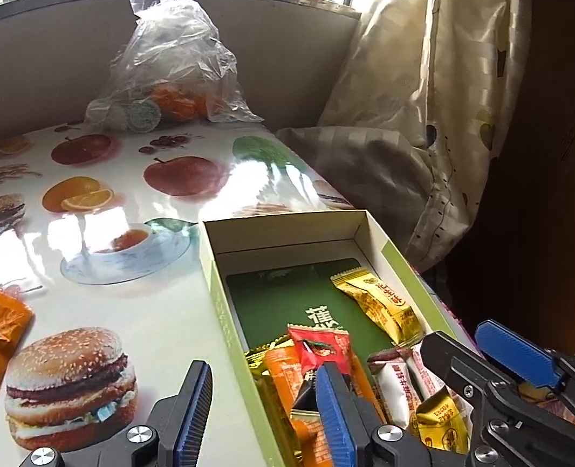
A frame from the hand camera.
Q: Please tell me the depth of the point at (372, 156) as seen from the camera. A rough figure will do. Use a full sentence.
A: The point at (372, 156) sits 23 in from the camera.
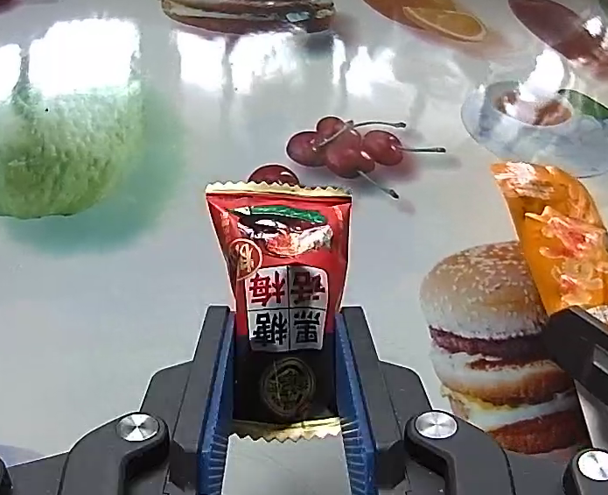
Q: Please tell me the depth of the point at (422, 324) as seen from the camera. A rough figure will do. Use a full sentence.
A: The point at (422, 324) sits 7 in from the camera.
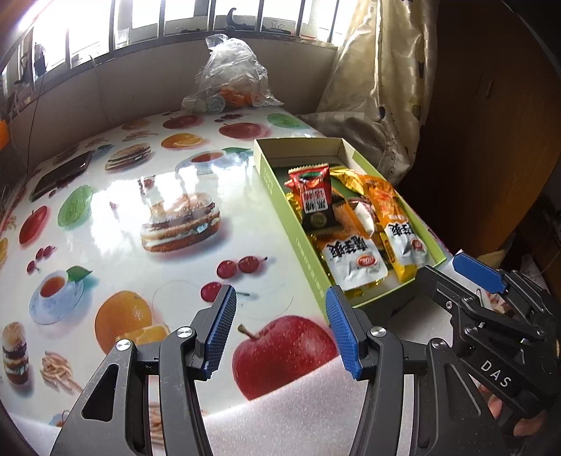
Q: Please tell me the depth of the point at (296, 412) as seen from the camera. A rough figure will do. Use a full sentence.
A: The point at (296, 412) sits 4 in from the camera.
